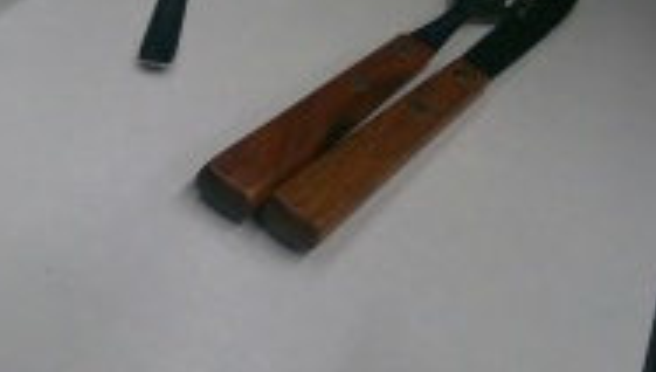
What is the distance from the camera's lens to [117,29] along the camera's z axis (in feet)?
0.733

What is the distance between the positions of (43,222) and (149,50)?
0.229ft

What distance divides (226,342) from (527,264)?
85 millimetres

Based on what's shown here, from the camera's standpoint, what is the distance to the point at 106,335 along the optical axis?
5.94 inches

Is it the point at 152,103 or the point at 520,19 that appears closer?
the point at 152,103

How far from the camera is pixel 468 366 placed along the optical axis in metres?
0.174

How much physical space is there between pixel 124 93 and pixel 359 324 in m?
0.090

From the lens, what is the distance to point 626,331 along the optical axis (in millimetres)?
197

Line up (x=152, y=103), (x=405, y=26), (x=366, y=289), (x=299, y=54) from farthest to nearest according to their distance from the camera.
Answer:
(x=405, y=26)
(x=299, y=54)
(x=152, y=103)
(x=366, y=289)

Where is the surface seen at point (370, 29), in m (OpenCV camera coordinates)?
(0.013, -0.051, 0.262)

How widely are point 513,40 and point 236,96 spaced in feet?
0.339

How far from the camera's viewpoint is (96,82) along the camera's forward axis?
20.5cm

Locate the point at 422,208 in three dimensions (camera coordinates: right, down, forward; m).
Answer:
(0.024, 0.006, 0.207)

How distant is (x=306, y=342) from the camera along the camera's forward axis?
0.544 feet

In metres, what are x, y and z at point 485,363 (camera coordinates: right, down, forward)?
(0.035, 0.040, 0.177)

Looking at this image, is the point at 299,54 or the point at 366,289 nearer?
the point at 366,289

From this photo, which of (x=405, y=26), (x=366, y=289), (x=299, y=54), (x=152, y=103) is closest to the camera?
(x=366, y=289)

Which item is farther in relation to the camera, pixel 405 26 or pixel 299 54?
pixel 405 26

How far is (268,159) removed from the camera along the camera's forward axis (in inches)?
7.35

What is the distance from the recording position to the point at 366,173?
0.194 meters

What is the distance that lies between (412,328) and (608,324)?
0.053 meters

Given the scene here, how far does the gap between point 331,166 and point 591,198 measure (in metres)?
0.085

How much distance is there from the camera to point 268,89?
224 millimetres
